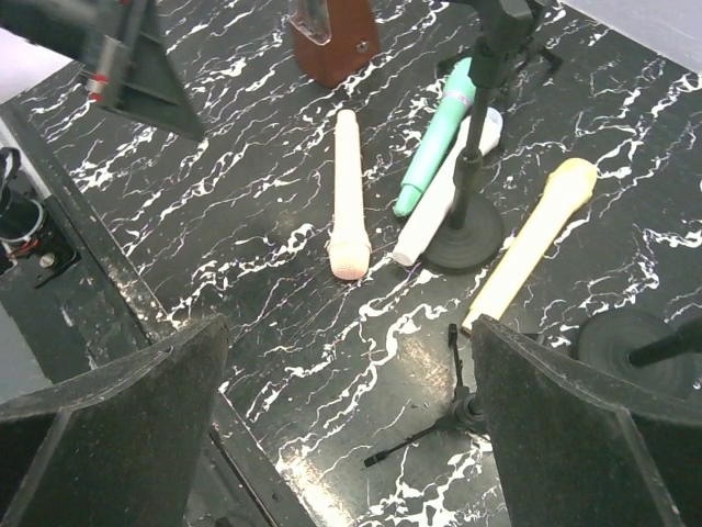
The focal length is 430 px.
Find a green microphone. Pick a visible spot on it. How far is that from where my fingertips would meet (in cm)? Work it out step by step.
Where the fingertips would meet: pixel (347, 325), depth ≈ 14.9 cm
Green microphone: pixel (459, 92), depth ≈ 53.8 cm
Ahead = object depth - fingertip depth = 53.8 - 14.9 = 38.9 cm
Right of the fingertips ≈ 13.6 cm
Down from the fingertips ≈ -23.9 cm
Straight-line distance = √(ahead² + right² + down²) = √(38.9² + 13.6² + (-23.9)²) = 47.6 cm
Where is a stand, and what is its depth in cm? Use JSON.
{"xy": [630, 345], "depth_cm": 42.0}
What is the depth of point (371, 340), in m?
0.471
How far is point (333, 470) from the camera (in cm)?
42.7
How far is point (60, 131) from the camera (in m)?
0.654
